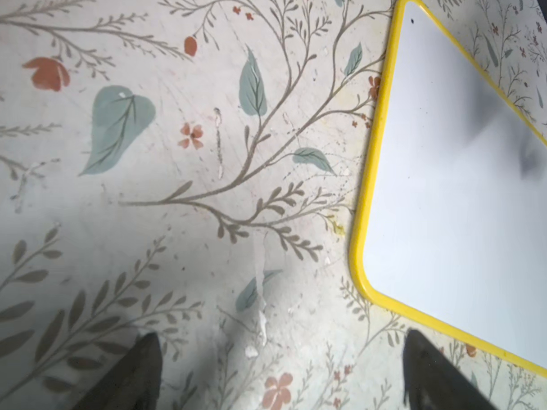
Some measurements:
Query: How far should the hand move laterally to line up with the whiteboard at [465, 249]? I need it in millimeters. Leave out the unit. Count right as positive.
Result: 128
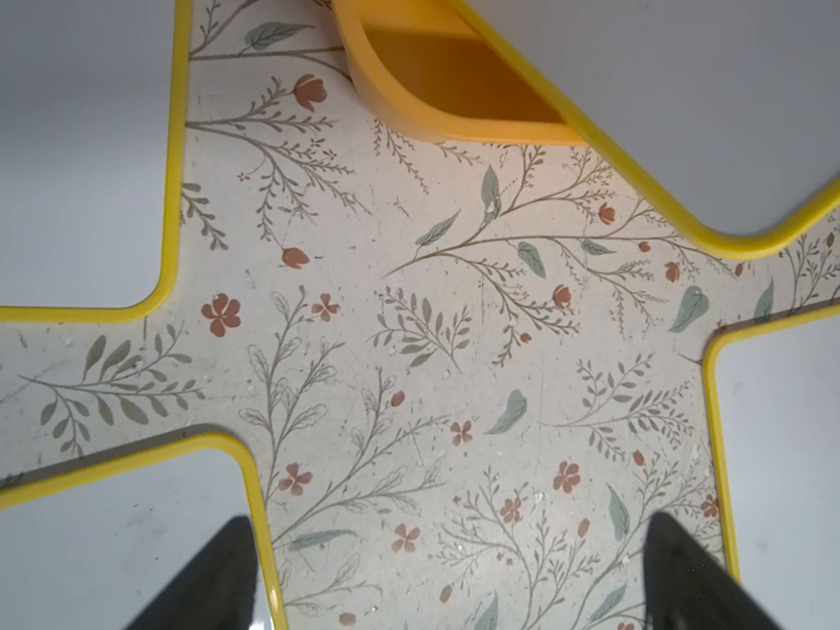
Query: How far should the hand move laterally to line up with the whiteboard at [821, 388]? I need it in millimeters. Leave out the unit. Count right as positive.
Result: 254
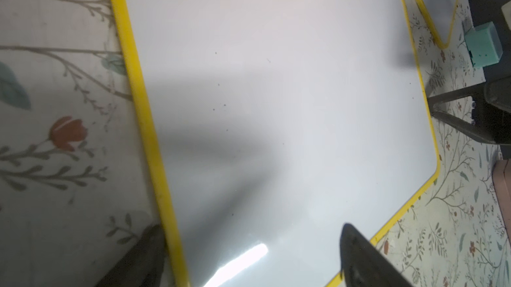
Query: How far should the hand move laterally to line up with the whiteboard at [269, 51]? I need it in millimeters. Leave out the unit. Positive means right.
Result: 12
